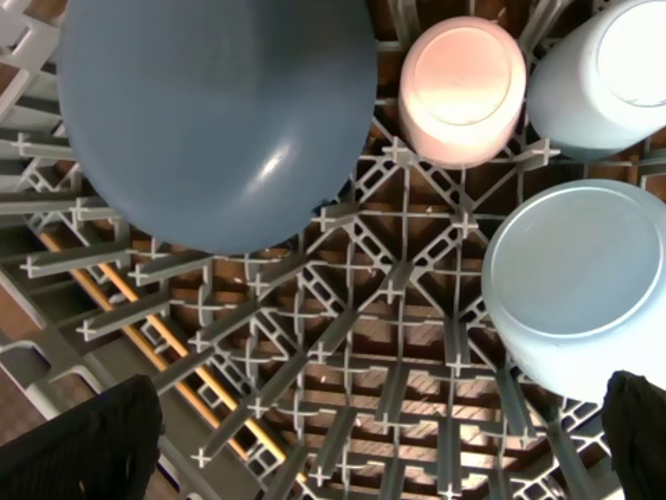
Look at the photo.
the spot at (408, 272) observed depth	30.5 cm
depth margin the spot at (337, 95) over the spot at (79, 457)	14.9 cm
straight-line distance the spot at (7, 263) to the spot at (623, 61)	41.1 cm
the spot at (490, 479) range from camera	31.9 cm
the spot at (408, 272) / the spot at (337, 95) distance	13.3 cm
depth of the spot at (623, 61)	18.2 cm
